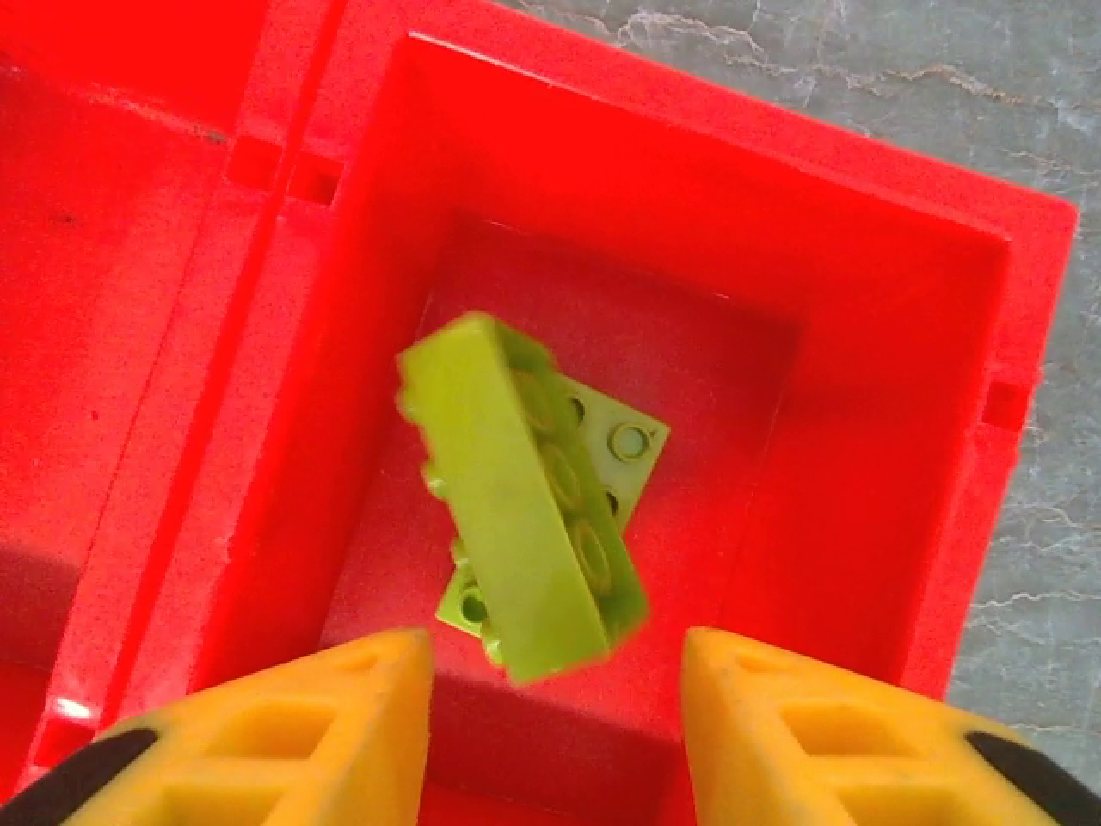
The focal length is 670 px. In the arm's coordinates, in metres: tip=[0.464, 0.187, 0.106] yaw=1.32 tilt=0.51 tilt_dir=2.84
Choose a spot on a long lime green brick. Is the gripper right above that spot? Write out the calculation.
Long lime green brick: pixel (556, 597)
Where the gripper would land: (556, 618)
Offset right in the picture ≈ 0.000 m
Offset up in the picture ≈ 0.003 m
Picture right, in the arm's axes = (cos(yaw), sin(yaw)) = (cos(1.32), sin(1.32)) = (0.248, 0.969)
Picture up, in the arm's axes = (-sin(yaw), cos(yaw)) = (-0.969, 0.248)
Move = offset right · picture right + offset up · picture up = 0.000 · (0.248, 0.969) + 0.003 · (-0.969, 0.248) = (-0.003, 0.001) m
Goal = tip + move = (0.464, 0.187) + (-0.003, 0.001) = (0.461, 0.188) m
Distance to move = √((-0.003)² + 0.001²) = 0.003 m
Lined up (within 0.02 m)? 0.003 < 0.02, so yes
